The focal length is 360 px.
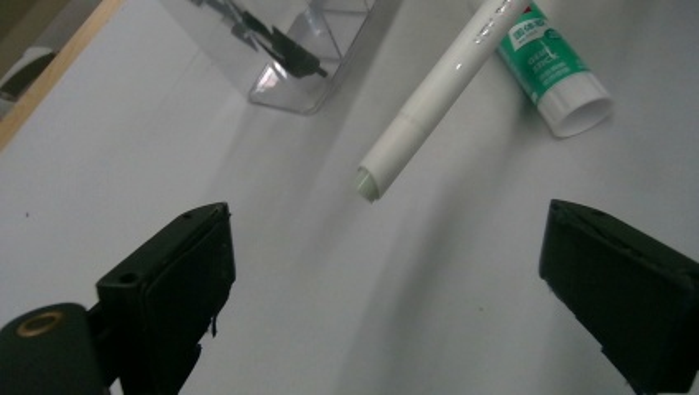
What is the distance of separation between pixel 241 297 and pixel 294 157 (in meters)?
0.082

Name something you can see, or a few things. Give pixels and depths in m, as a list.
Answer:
- white pen (437, 91): 0.114 m

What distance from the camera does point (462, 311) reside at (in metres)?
0.147

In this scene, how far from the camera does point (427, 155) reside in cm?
18.2

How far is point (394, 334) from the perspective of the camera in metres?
0.152

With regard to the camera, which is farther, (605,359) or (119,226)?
(119,226)

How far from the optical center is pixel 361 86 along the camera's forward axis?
0.707 ft

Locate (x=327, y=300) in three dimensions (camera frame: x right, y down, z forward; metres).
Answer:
(-0.011, 0.048, 0.167)

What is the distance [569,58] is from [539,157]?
0.043 m

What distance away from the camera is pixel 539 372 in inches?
5.14

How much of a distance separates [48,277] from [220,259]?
22.5 cm

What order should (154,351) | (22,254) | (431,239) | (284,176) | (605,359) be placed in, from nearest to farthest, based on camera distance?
1. (154,351)
2. (605,359)
3. (431,239)
4. (284,176)
5. (22,254)

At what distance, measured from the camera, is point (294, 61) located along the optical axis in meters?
0.202

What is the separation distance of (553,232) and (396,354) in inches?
3.68

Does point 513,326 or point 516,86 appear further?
point 516,86

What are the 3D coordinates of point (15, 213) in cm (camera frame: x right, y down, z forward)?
(-25.5, 1.2, 27.0)

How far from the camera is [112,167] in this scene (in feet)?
0.845

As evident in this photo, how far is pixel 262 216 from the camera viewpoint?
0.198 metres
